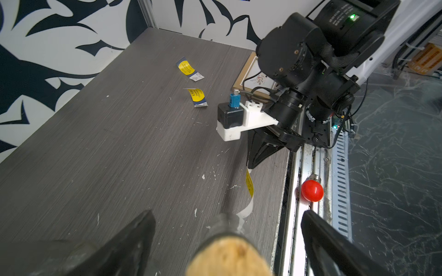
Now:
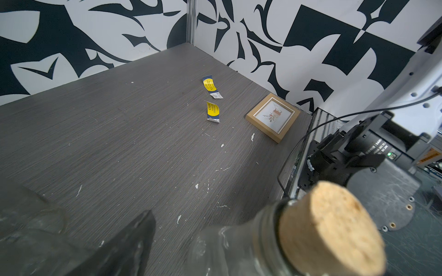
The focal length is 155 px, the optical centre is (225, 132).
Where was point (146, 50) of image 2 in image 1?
[109, 54]
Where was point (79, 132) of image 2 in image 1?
[77, 165]
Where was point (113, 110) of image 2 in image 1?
[100, 132]
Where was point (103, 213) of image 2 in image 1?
hidden
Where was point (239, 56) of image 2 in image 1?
[208, 21]
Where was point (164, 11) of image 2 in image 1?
[109, 1]
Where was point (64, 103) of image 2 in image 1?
[51, 143]
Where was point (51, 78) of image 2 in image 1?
[28, 123]
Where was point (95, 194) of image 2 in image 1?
[113, 217]
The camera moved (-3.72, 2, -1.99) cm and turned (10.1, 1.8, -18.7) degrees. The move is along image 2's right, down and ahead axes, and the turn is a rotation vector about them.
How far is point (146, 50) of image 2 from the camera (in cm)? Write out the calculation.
In image 1: (109, 54)
Lens distortion: small, but non-square pixels can throw off triangulation
Depth by eye ≈ 68.0 cm
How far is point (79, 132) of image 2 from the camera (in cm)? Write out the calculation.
In image 1: (77, 165)
Lens distortion: small
Corrected for the turn = (77, 165) rotated by (-10.1, -1.8, 18.7) degrees = (56, 142)
Disparity in x = 56 - 79 = -23 px
Pixels from centre = 56 - 225 = -169 px
Depth = (focal length × move right - pixels from centre × move ahead) / disparity = (155 × (-3.72) - (-169) × (-1.99)) / (-23) = (-576.6 - 336.31) / (-23) = -912.91 / (-23) = 39.7 cm
